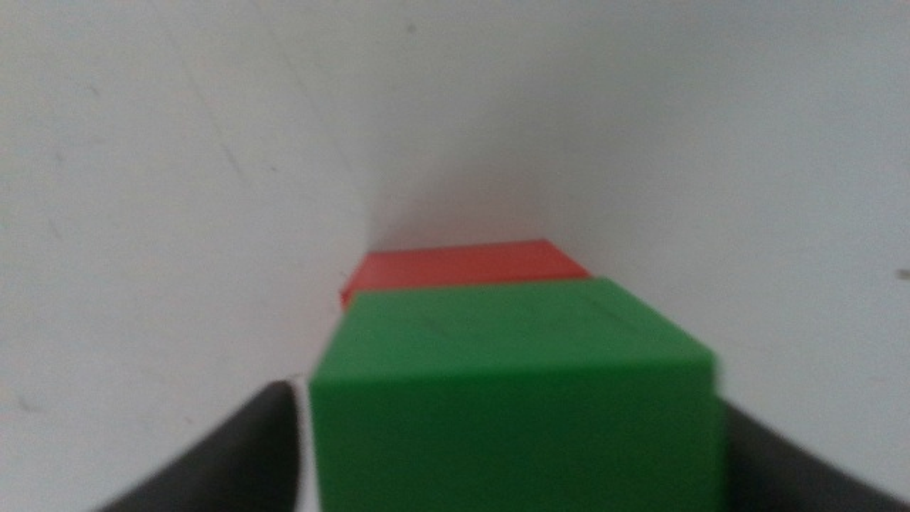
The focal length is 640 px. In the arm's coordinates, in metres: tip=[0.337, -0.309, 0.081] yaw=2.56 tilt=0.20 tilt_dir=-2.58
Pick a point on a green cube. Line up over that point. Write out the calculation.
Green cube: pixel (514, 397)
Going straight down, the gripper lands at: (475, 424)
Error right in the image ≈ 0.003 m
Error up in the image ≈ 0.013 m
Image right, in the arm's axes = (cos(yaw), sin(yaw)) = (cos(2.56), sin(2.56)) = (-0.836, 0.549)
Image up, in the arm's axes = (-sin(yaw), cos(yaw)) = (-0.549, -0.836)
Move = error right × image right + error up × image up = 0.003 × (-0.836, 0.549) + 0.013 × (-0.549, -0.836) = (-0.010, -0.009) m
Target = tip + move = (0.337, -0.309) + (-0.010, -0.009) = (0.327, -0.318) m
Length of the move = √((-0.010)² + (-0.009)²) = 0.013 m
Lined up already (within 0.02 m)? 0.013 < 0.02, so yes
